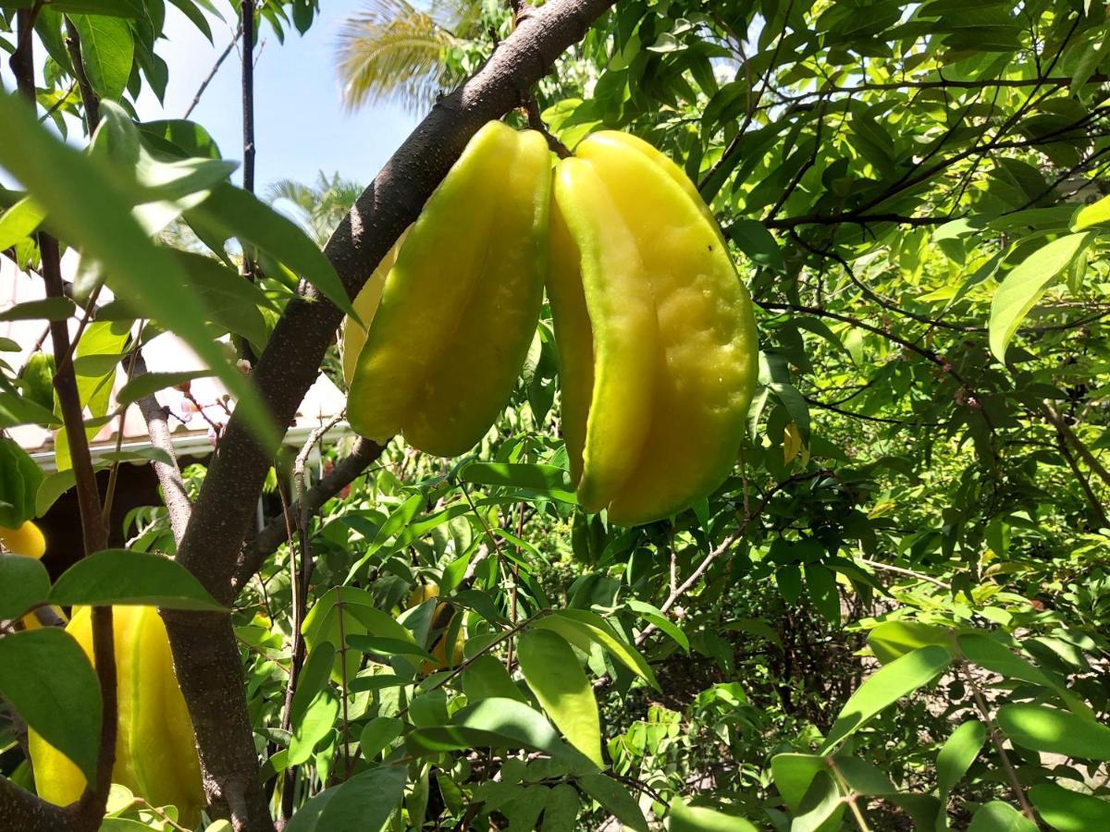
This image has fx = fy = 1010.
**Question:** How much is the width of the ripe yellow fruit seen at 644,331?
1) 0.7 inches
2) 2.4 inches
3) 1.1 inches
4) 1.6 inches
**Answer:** 2

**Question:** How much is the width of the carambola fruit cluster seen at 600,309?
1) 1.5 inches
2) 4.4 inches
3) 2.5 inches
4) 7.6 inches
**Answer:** 2

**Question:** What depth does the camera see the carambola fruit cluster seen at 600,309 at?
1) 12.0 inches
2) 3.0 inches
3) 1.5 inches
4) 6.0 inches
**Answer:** 1

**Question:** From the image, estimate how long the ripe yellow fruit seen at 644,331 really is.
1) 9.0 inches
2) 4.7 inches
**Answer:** 2

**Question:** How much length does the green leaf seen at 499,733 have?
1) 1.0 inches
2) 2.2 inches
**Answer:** 2

